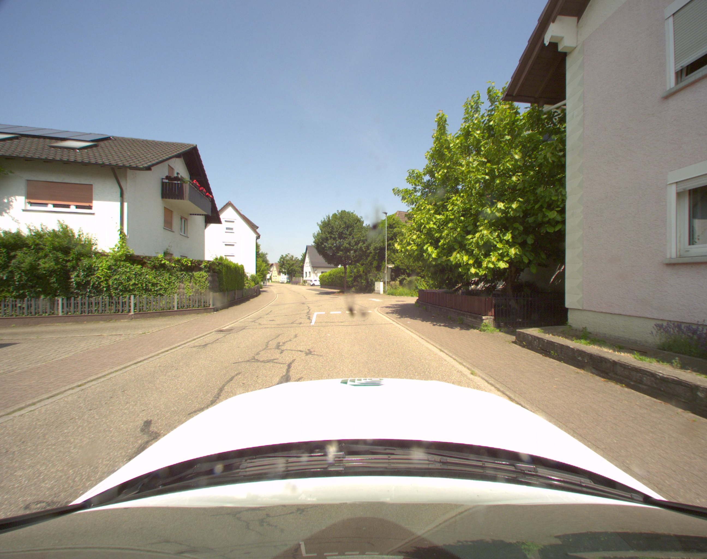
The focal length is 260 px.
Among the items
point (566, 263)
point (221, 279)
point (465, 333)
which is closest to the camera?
point (566, 263)

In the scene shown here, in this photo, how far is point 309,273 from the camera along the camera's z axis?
65.4m

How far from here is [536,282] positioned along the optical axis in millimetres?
12724

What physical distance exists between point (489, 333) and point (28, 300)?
1557 centimetres

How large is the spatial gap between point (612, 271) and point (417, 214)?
599cm

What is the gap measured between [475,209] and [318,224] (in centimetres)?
2010

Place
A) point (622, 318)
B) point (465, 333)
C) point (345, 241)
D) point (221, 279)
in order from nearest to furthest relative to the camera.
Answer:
point (622, 318) → point (465, 333) → point (221, 279) → point (345, 241)

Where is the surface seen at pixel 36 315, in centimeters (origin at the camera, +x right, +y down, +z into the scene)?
(-1180, 138, 970)

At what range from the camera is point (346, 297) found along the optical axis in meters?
23.0

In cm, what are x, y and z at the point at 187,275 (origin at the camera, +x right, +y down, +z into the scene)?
(-787, -11, 1216)

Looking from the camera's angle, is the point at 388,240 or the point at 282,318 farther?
the point at 388,240

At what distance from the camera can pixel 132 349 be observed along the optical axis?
6.05 m

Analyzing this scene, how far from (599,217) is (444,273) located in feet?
17.1

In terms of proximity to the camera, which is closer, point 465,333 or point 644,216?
point 644,216

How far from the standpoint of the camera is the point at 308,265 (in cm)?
6535

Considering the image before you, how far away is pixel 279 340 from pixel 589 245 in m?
7.34

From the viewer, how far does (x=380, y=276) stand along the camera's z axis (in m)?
27.3

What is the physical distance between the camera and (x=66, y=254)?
983 cm

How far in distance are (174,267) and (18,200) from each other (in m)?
7.29

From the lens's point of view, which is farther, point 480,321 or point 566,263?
point 480,321

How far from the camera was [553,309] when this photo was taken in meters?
7.79

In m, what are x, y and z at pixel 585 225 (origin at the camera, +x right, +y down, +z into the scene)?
(4.79, -1.09, 5.59)

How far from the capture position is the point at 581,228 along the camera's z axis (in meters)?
5.66
